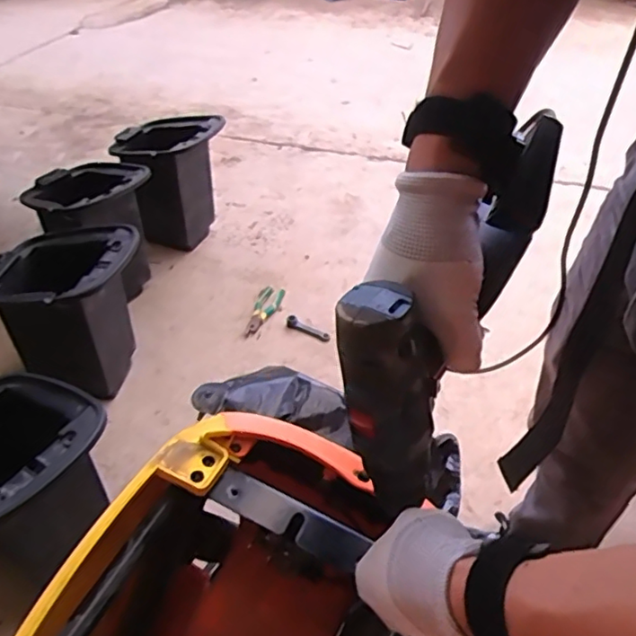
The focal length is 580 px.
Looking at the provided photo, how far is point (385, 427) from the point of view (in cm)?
34.3

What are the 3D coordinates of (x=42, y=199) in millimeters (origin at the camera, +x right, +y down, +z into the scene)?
(-679, -291, 1433)

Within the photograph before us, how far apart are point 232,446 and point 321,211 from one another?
1612 mm

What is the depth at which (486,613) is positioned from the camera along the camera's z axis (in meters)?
0.273

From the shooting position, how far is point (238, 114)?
8.717 feet

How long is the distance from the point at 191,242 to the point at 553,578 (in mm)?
1716

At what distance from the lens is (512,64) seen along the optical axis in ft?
1.080

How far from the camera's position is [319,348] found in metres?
1.491

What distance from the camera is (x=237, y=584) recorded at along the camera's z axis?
57.6cm

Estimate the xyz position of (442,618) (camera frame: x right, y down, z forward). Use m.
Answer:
(0.063, 0.152, 0.293)

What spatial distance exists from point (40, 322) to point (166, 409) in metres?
0.382

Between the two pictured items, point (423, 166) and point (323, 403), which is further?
point (323, 403)

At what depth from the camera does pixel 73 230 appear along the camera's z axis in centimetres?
132.7

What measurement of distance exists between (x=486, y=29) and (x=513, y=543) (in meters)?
0.276

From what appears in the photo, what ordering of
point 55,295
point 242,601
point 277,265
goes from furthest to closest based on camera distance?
point 277,265, point 55,295, point 242,601

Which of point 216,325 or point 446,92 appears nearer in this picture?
point 446,92

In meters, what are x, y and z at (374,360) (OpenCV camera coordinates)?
(0.030, 0.023, 0.315)

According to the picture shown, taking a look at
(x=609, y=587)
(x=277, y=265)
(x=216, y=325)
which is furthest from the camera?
(x=277, y=265)

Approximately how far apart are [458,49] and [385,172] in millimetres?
1866

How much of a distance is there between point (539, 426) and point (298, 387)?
0.801 feet

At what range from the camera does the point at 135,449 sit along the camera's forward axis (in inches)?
50.33

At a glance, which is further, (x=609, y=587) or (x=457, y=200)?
(x=457, y=200)

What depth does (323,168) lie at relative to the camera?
88.09 inches
